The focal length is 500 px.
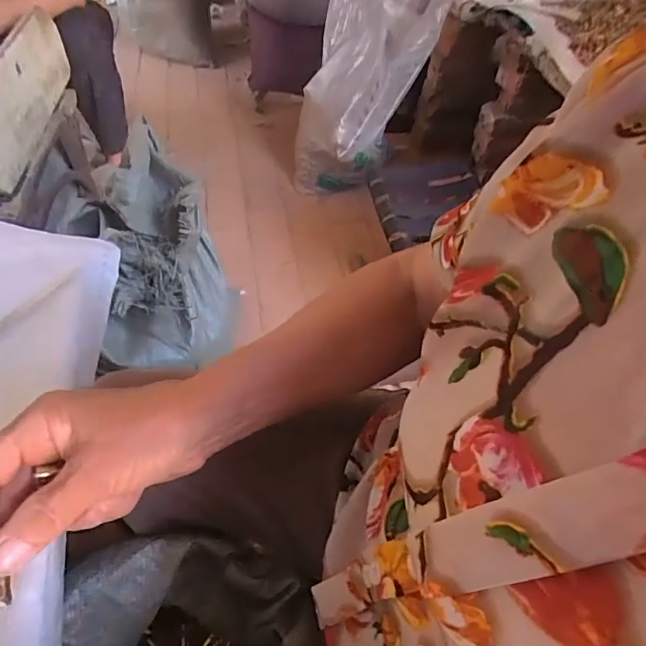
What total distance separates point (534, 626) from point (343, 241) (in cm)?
130.4

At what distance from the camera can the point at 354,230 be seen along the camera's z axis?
1464 mm

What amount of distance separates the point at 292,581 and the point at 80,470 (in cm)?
26.1

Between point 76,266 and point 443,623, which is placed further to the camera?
point 76,266

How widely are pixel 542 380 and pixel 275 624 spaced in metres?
0.34

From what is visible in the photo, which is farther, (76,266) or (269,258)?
(269,258)

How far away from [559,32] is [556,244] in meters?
1.35

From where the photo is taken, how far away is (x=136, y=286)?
0.74m

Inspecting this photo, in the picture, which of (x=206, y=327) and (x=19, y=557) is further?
(x=206, y=327)

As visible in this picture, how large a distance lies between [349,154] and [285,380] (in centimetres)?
124.2

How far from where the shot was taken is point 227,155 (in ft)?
5.60

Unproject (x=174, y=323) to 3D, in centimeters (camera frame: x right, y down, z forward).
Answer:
(-25.4, 0.1, 85.0)

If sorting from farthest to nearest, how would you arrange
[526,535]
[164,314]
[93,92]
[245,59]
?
[245,59]
[93,92]
[164,314]
[526,535]

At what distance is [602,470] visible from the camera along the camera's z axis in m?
0.18

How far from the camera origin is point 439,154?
73.16 inches

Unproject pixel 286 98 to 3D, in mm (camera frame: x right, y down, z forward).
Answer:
(-141, -854, 1951)

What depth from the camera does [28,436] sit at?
9.80 inches

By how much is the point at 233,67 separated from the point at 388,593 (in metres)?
2.33

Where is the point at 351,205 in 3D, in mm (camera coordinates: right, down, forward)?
(84, -356, 1549)

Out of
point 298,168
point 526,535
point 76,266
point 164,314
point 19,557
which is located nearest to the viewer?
point 526,535

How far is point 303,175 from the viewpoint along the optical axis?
1.59m

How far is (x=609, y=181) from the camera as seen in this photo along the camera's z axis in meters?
0.22

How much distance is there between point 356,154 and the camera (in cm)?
145.4
